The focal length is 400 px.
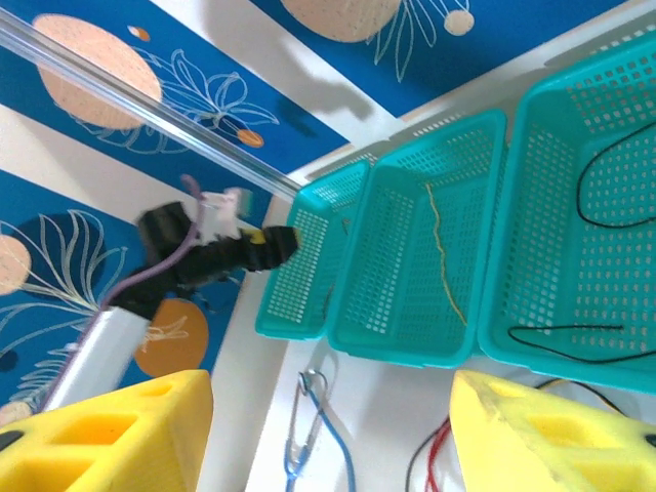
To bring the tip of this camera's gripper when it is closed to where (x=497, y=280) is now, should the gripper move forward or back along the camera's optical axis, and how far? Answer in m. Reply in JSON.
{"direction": "forward", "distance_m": 0.340}

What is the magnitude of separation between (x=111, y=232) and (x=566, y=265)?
0.772 metres

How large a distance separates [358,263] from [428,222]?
0.146m

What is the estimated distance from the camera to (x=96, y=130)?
31.00 inches

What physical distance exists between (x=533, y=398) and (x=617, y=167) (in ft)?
1.728

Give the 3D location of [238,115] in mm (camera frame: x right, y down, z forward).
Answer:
(-175, -261, 801)

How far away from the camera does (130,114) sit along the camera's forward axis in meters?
0.826

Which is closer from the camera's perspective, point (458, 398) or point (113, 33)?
point (458, 398)

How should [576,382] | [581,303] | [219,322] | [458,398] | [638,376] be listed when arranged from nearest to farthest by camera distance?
[458,398] < [638,376] < [576,382] < [581,303] < [219,322]

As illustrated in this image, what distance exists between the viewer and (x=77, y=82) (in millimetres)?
773

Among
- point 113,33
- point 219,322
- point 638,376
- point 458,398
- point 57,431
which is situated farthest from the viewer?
point 219,322

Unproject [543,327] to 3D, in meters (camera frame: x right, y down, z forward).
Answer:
(0.240, 0.090, 0.440)

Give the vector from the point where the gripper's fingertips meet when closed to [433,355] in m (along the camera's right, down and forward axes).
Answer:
(0.121, 0.091, 0.365)

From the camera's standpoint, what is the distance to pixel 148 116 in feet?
2.730

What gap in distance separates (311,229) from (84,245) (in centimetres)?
46.1

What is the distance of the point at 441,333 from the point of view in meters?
0.586

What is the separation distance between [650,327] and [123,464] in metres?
0.485

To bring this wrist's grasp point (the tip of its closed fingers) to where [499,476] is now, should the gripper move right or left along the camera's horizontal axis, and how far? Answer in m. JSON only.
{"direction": "right", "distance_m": 0.029}

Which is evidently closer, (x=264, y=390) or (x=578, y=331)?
(x=578, y=331)

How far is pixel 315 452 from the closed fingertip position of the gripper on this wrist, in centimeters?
68.8

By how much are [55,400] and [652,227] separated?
0.676 meters

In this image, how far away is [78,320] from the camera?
73.3 cm

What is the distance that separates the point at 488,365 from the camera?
51.3cm

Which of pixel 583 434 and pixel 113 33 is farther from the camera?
pixel 113 33

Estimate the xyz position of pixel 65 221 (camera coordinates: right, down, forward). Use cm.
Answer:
(-48.4, -4.5, 74.0)

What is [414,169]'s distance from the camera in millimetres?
697

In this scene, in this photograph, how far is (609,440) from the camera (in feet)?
0.209
